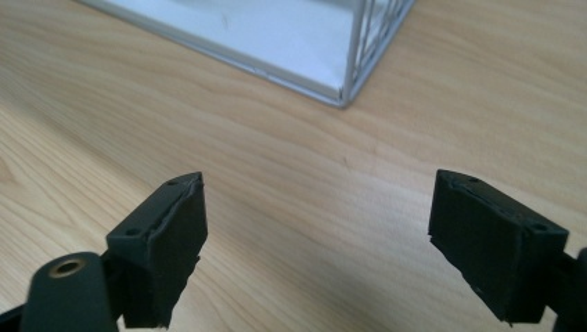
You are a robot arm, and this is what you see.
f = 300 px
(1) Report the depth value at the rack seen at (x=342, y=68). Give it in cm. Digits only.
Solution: 17.7
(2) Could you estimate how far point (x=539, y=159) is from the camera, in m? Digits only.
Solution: 0.159
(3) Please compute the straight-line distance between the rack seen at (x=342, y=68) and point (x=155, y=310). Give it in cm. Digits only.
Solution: 15.5
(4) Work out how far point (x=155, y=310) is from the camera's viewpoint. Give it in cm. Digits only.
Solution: 6.3
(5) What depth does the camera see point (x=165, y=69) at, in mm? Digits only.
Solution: 204
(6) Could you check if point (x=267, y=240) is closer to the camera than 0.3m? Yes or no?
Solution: yes
